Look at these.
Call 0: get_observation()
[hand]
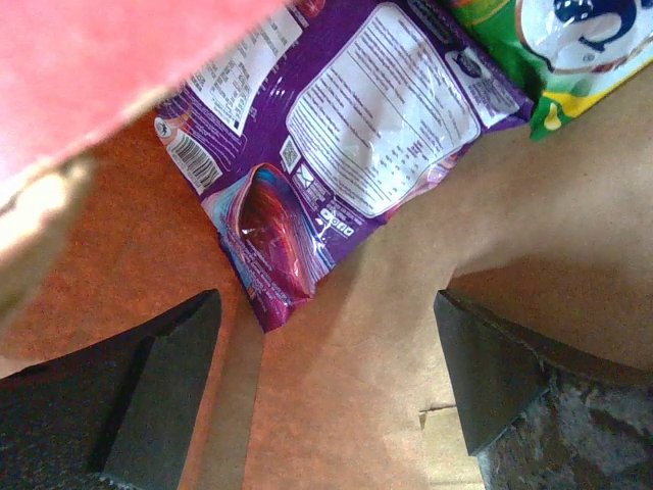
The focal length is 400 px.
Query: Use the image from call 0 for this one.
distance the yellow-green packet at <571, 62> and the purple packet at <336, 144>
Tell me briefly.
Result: Approximately 8.2 cm.
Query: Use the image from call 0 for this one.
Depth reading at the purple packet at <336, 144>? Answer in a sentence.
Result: The depth is 15.8 cm.
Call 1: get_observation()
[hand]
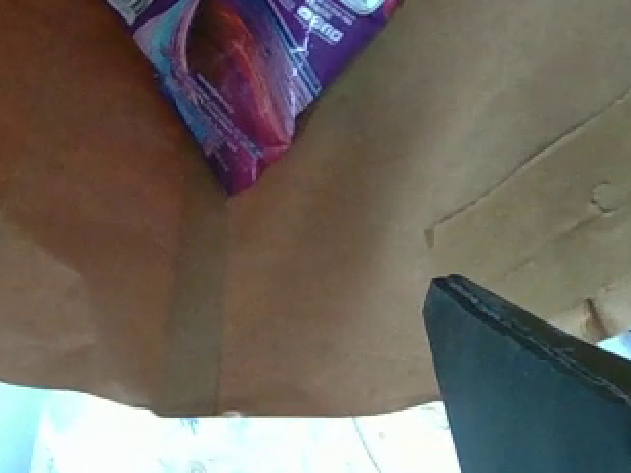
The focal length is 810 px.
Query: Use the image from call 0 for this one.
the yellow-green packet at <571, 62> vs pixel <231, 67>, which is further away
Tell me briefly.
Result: pixel <231, 67>
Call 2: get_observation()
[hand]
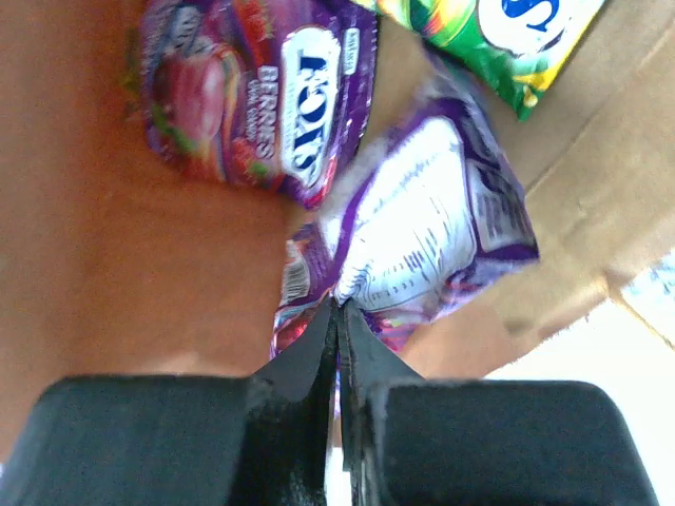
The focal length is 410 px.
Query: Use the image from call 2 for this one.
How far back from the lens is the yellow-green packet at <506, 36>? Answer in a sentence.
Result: It's 15.4 cm away.
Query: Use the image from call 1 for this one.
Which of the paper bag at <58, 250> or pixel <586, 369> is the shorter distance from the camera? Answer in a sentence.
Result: Pixel <586, 369> is nearer the lens.
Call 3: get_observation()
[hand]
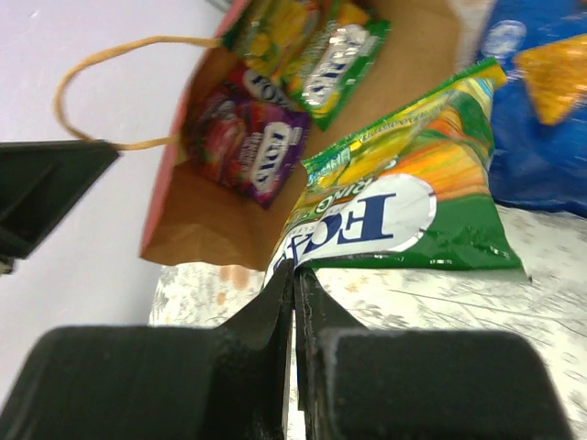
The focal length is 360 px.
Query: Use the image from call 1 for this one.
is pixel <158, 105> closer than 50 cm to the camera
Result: Yes.
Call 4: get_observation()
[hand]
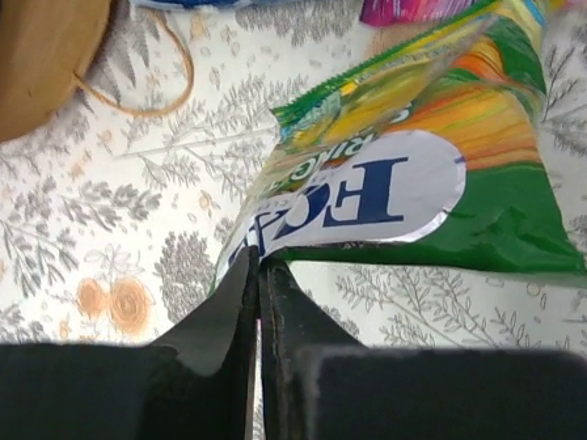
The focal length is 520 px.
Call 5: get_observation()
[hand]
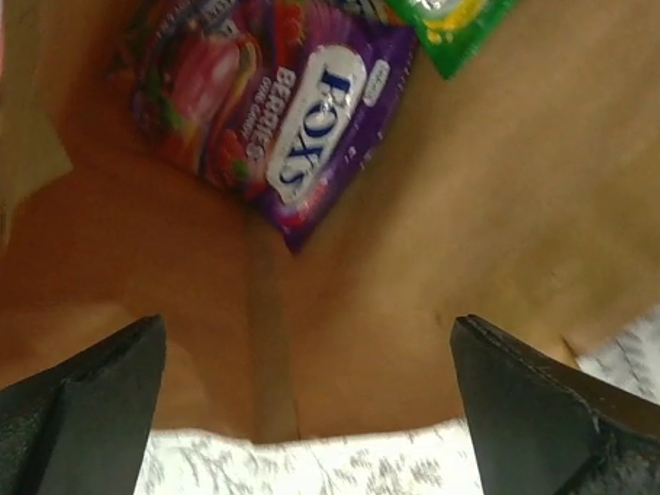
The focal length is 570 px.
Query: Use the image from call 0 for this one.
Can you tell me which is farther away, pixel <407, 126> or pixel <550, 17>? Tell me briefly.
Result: Pixel <407, 126>.
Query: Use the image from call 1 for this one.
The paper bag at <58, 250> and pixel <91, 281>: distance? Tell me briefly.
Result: approx 1.5 cm
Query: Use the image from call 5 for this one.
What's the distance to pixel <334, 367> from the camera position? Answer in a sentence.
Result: It's roughly 25.4 cm from the lens.
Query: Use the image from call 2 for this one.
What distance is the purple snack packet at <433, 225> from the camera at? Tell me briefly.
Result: Estimated at 12.4 cm.
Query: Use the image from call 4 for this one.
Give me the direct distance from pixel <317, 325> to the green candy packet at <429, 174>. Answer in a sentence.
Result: The distance is about 4.7 cm.
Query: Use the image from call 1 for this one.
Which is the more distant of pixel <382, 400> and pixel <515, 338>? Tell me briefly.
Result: Pixel <382, 400>, by depth.
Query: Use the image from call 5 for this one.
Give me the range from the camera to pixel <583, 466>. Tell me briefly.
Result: Roughly 7.8 cm from the viewpoint.
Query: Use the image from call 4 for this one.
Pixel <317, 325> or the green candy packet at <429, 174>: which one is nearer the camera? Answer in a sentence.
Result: That's pixel <317, 325>.
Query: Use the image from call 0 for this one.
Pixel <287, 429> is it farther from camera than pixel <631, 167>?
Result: Yes.
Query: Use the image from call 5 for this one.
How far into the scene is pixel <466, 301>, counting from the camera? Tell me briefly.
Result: Roughly 24.8 cm from the viewpoint.
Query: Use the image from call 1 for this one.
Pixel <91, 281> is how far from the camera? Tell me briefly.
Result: Roughly 25.4 cm from the viewpoint.
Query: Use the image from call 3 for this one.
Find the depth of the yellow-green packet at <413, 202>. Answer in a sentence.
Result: It's roughly 11.7 cm from the lens.
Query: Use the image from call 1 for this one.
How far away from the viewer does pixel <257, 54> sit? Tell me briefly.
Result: About 27.8 cm from the camera.
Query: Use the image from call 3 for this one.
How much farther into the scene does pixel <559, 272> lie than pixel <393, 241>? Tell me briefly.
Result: Approximately 14.4 cm.
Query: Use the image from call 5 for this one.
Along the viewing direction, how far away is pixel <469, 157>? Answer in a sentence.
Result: It's 27.0 cm away.
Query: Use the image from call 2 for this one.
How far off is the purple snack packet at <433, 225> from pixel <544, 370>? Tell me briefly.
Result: Approximately 9.6 cm.
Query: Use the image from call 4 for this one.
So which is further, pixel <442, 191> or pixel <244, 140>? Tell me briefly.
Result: Looks like pixel <244, 140>.
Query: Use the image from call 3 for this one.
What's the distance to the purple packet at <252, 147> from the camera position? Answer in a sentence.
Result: It's roughly 47.1 cm from the lens.
